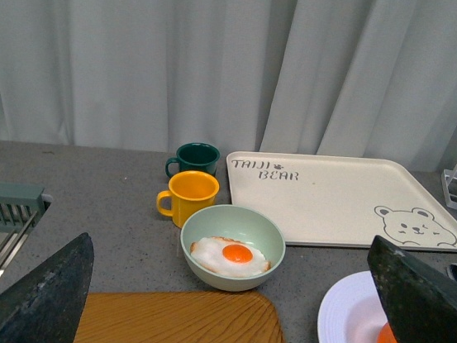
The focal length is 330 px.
The sideways correction needed to align the end effector with the plate at (351, 316) is 16.6 centimeters to the right.
The remaining forward travel before the fingers are even with the plate at (351, 316) is 17.1 centimeters.
